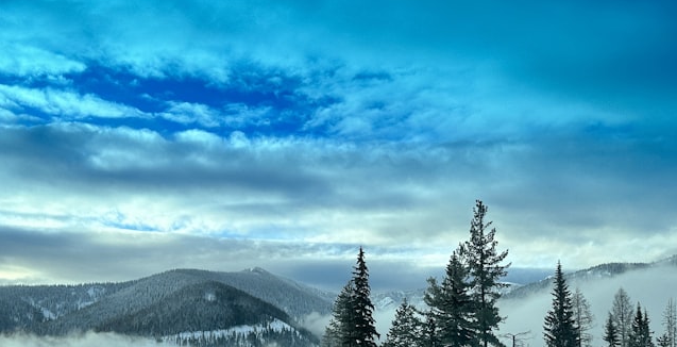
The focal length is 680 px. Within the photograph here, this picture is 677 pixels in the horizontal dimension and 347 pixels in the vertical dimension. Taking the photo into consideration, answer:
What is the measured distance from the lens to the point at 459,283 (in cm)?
4136

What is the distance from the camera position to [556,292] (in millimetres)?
60376

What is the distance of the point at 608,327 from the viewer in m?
73.3

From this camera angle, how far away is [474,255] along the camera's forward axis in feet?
135

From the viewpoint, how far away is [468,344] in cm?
4104

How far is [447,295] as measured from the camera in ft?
137

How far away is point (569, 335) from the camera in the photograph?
56742 mm

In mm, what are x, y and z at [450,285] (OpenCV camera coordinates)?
(6717, 6755, 41852)

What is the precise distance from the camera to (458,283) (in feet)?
136

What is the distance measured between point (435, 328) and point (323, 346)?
127 feet

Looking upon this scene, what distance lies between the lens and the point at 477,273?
135ft

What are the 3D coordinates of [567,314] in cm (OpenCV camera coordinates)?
(1966, 1209, 6022)

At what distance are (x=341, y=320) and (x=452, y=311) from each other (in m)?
9.49

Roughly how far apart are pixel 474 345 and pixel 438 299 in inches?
130

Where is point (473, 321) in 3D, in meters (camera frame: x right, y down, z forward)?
(7.93, 8.72, 40.99)
